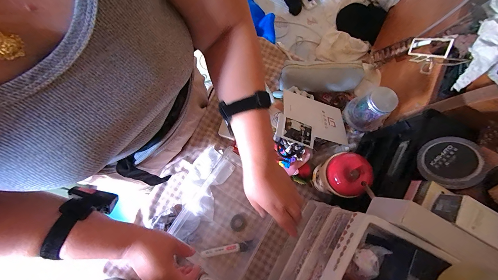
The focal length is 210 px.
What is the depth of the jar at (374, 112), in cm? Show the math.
Edges: (349, 126), (392, 89)
Physical span ≈ 12.4 cm
Span in pixels = √((392 - 349)² + (126 - 89)²) = 57 px
Distance = focal length × physical span / span in pixels = 210 × 12.4 / 57 = 45.7 cm
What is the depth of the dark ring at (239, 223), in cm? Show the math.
Edges: (238, 213), (238, 232)
Physical span ≈ 4.2 cm
Span in pixels = 232 - 213 = 19 px
Distance = focal length × physical span / span in pixels = 210 × 4.2 / 19 = 46.4 cm
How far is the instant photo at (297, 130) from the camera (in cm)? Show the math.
Edges: (277, 125), (314, 138)
Physical span ≈ 8.0 cm
Span in pixels = √((314 - 277)² + (138 - 125)²) = 39 px
Distance = focal length × physical span / span in pixels = 210 × 8.0 / 39 = 43.1 cm
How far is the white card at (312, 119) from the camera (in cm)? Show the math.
Edges: (280, 116), (347, 140)
Physical span ≈ 16.2 cm
Span in pixels = √((347 - 280)² + (140 - 116)²) = 71 px
Distance = focal length × physical span / span in pixels = 210 × 16.2 / 71 = 47.9 cm
